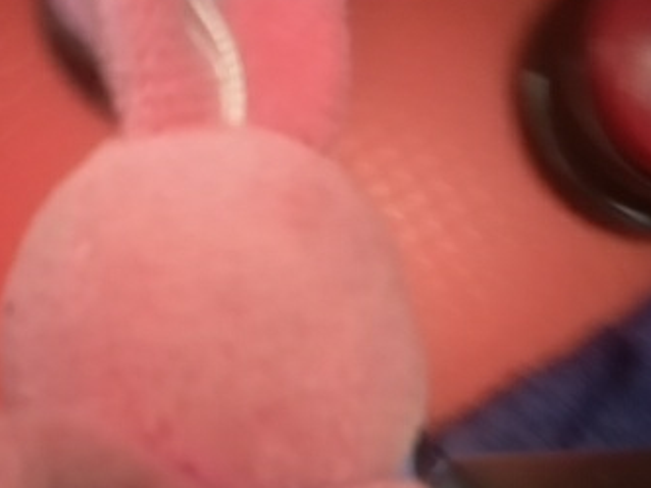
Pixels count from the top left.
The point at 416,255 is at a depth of 19.3 cm.
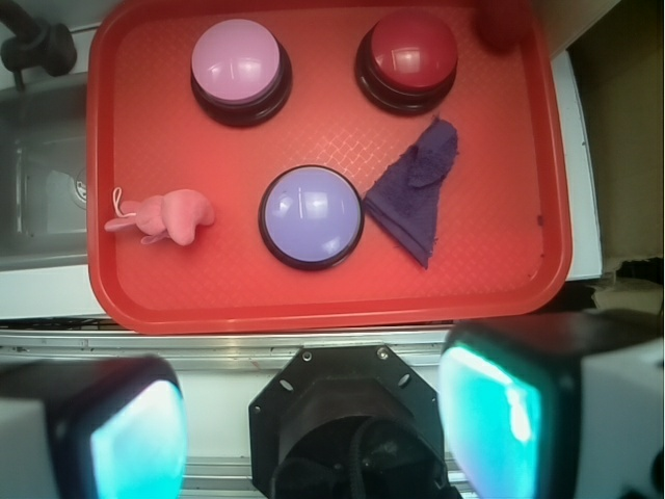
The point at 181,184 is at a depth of 29.4 cm.
